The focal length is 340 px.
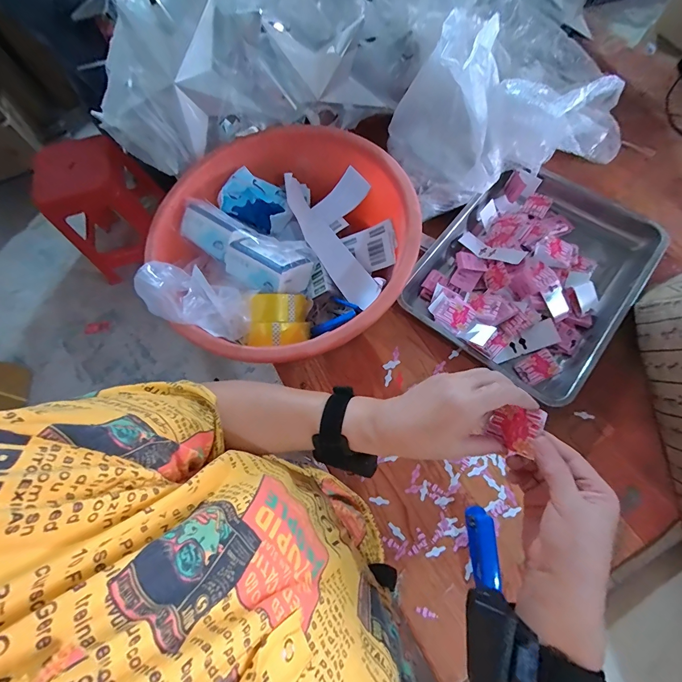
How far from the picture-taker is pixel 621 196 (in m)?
0.743

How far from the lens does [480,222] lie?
2.378 feet

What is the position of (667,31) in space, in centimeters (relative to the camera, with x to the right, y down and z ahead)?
(134.5, -127.5, 142.0)

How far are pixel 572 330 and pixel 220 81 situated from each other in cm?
77.0

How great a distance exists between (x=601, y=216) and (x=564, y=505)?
2.259ft

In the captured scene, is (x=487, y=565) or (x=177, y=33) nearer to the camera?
(x=487, y=565)

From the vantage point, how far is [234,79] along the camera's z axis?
59.6 cm

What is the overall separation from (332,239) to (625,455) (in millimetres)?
612

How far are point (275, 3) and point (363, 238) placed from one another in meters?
0.415

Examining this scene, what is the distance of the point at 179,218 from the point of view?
2.008ft

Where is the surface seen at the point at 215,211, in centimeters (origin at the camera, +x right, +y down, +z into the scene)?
(-22.4, -23.2, 61.7)

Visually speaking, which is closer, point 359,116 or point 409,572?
point 409,572

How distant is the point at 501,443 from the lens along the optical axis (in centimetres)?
32.8

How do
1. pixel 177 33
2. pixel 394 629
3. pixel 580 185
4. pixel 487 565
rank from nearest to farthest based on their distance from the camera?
pixel 394 629
pixel 487 565
pixel 177 33
pixel 580 185

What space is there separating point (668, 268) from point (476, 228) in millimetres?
363

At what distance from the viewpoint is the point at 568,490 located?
27.7 centimetres

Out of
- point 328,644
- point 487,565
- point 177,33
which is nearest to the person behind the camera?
point 328,644

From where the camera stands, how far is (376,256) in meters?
0.625

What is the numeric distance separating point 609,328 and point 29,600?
74.7cm

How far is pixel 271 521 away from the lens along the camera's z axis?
241mm

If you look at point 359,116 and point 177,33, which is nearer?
point 177,33

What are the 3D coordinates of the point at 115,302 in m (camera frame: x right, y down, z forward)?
(-0.986, -0.167, 1.508)

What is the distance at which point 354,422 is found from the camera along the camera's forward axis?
333 millimetres
